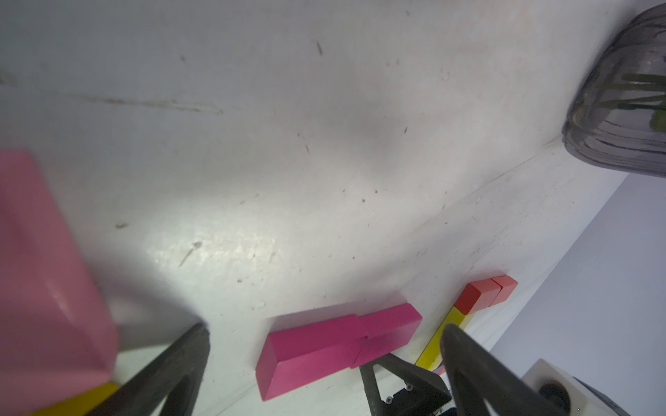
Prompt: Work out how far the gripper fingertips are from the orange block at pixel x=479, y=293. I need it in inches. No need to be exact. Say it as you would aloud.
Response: Eight inches.

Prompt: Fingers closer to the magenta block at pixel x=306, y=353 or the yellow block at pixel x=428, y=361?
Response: The magenta block.

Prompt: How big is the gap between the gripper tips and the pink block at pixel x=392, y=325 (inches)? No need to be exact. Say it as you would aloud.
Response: Three inches.

